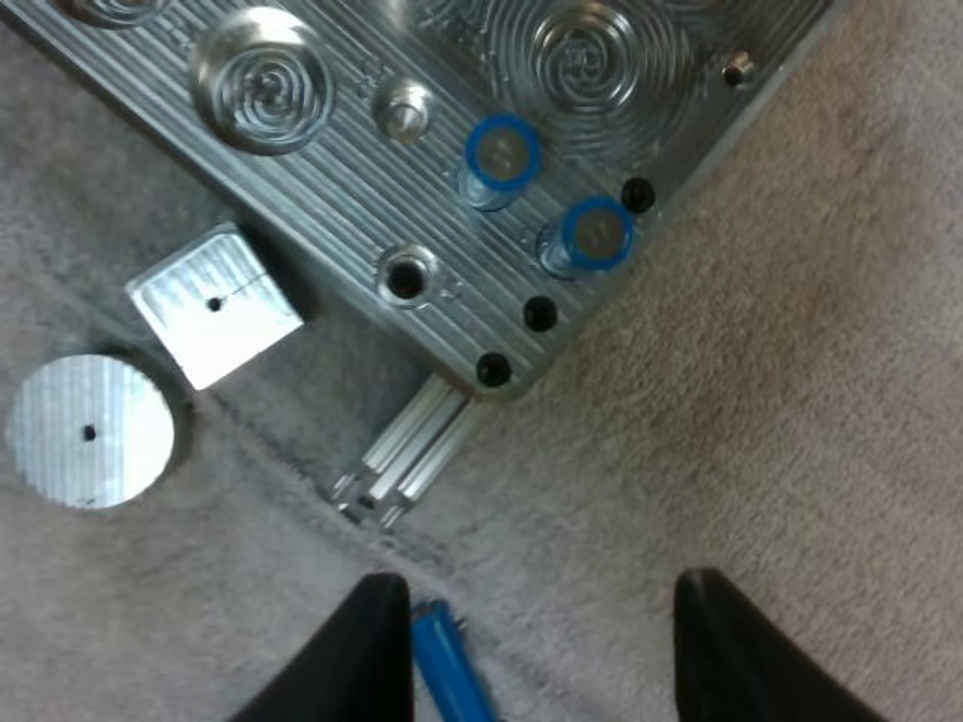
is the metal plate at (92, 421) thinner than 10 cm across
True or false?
true
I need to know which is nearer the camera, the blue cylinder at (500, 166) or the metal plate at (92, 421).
the blue cylinder
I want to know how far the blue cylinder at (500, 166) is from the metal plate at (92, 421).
15.9 cm
